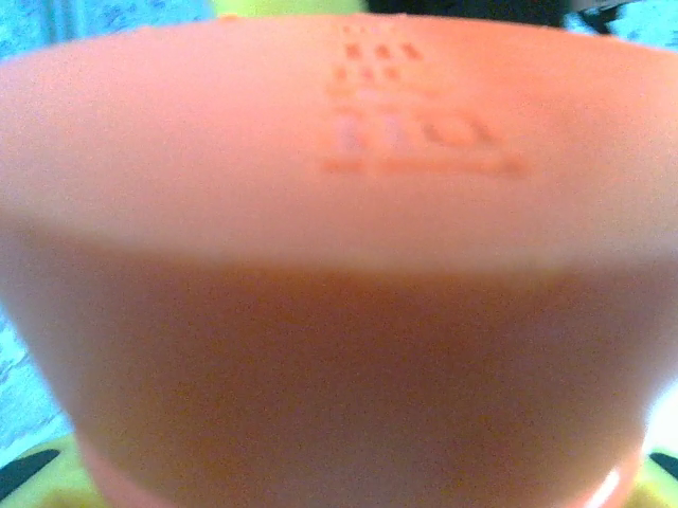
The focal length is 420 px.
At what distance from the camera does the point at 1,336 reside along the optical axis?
34.0cm

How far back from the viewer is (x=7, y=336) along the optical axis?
34.1 centimetres

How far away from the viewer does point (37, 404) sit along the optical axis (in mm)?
315

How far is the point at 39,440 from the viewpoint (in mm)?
301

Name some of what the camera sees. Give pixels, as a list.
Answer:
- blurred cap [339,211]

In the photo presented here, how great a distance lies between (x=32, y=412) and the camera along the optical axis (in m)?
0.311

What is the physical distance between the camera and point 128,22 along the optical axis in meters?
0.578
